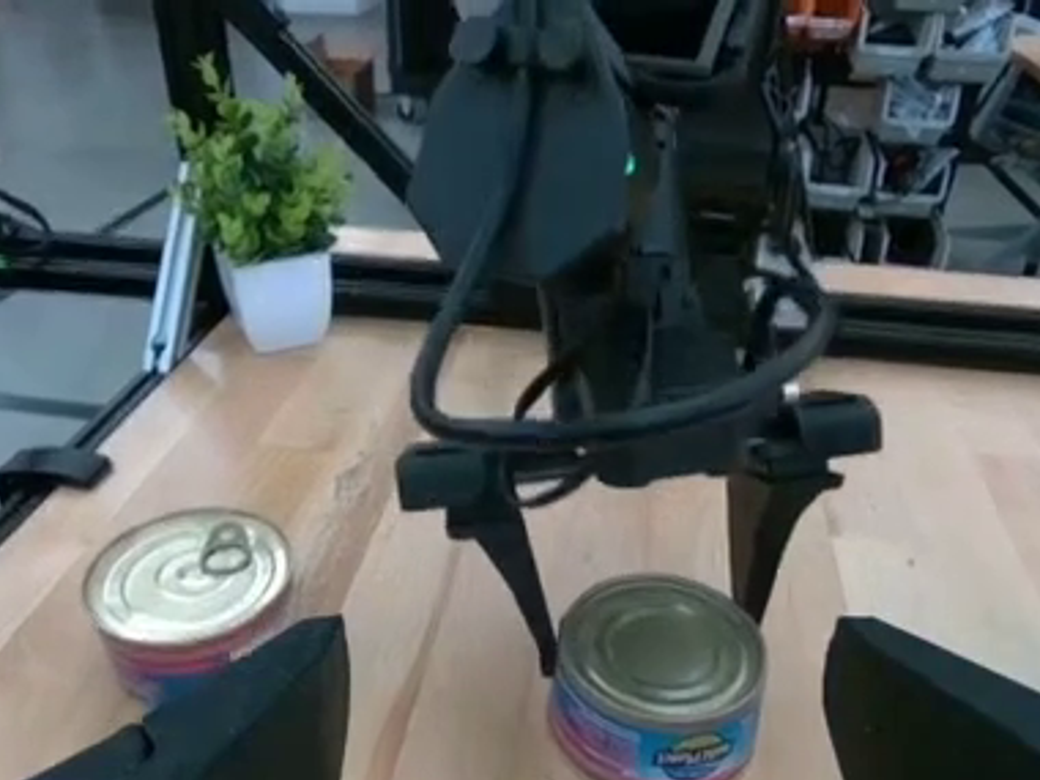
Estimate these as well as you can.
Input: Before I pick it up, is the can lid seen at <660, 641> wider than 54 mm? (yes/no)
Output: yes
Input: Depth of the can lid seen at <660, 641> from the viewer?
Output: 332 mm
